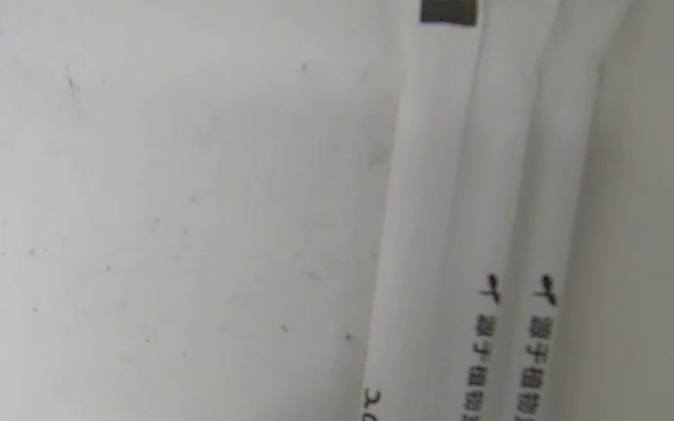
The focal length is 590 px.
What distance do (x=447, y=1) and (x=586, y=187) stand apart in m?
0.04

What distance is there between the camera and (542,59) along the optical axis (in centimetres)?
12.4

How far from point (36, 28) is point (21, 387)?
0.07 metres

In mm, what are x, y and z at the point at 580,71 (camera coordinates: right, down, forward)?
(40, -21, 124)

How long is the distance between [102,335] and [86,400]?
1.4 centimetres

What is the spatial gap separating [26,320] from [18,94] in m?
0.05

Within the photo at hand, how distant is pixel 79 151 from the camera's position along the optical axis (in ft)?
0.40

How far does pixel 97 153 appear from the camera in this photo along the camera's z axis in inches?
4.76

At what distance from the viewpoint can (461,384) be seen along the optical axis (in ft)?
0.39

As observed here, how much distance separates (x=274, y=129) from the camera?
0.403 ft

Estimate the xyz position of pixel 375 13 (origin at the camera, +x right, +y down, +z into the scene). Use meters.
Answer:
(0.005, -0.033, 0.124)

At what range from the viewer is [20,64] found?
122 millimetres

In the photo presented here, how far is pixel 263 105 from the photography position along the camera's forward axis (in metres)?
0.12

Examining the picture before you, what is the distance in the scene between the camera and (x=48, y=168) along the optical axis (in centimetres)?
12.0

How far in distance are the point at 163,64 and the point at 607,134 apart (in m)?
0.08

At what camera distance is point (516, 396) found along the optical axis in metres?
0.12

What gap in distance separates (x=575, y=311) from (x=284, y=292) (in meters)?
0.05

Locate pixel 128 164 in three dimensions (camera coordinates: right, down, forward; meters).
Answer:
(-0.044, -0.009, 0.121)
